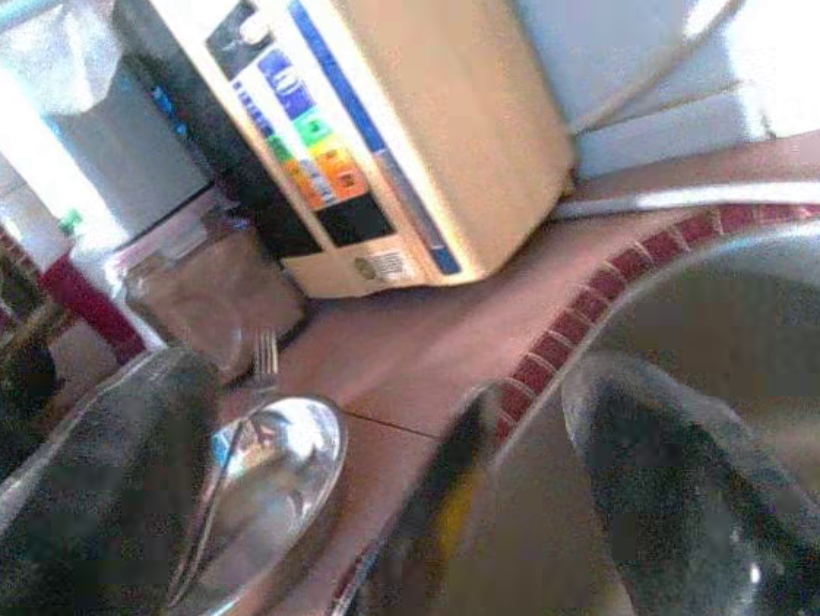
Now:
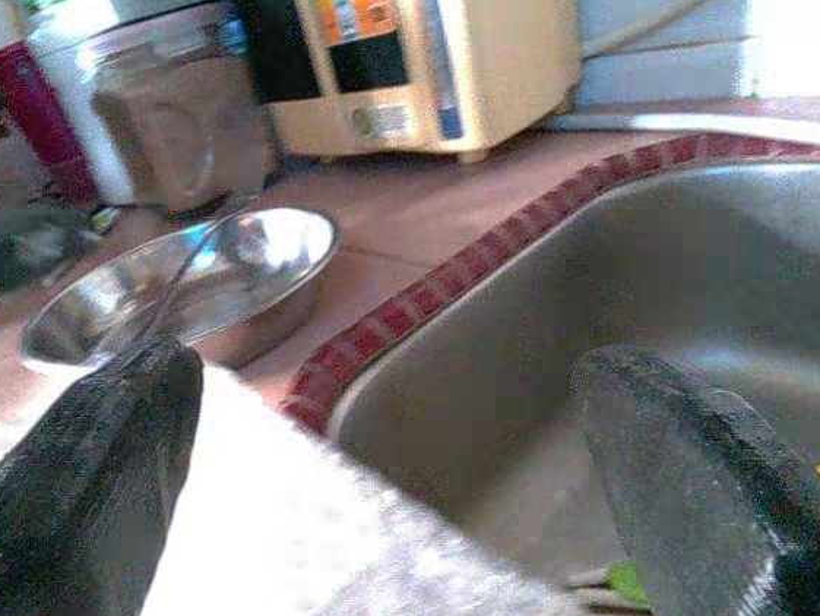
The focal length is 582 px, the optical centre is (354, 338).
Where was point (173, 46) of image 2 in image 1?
[180, 245]
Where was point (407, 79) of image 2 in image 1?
[392, 229]
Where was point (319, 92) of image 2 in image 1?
[319, 248]
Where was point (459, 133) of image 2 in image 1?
[456, 268]
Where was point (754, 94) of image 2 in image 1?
[771, 133]
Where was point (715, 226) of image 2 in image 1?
[761, 299]
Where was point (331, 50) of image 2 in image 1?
[317, 214]
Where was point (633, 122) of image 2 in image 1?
[639, 202]
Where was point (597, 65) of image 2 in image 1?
[592, 137]
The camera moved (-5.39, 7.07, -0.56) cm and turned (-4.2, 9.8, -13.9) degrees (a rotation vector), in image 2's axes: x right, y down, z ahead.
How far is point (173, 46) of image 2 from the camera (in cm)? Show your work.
Match in image 1: (180, 245)
Lens distortion: small
Corrected for the turn = (180, 245) rotated by (4.2, -9.8, 13.9) degrees = (97, 138)
Shift in y = 138 - 46 = 92 px
Pixels from centre = 138 - 338 = -200 px
Depth = (focal length * move down - pixels from centre * move ahead) / shift = (582 * 7.07 - (-200) * (-0.56)) / 92 = (4114.74 - 112) / 92 = 4002.74 / 92 = 43.5 cm
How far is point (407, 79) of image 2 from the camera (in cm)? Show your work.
Match in image 1: (392, 229)
Lens distortion: small
Corrected for the turn = (392, 229) rotated by (4.2, -9.8, 13.9) degrees = (324, 185)
Shift in y = 185 - 79 = 106 px
Pixels from centre = 185 - 338 = -153 px
Depth = (focal length * move down - pixels from centre * move ahead) / shift = (582 * 7.07 - (-153) * (-0.56)) / 106 = (4114.74 - 85.68) / 106 = 4029.06 / 106 = 38.0 cm
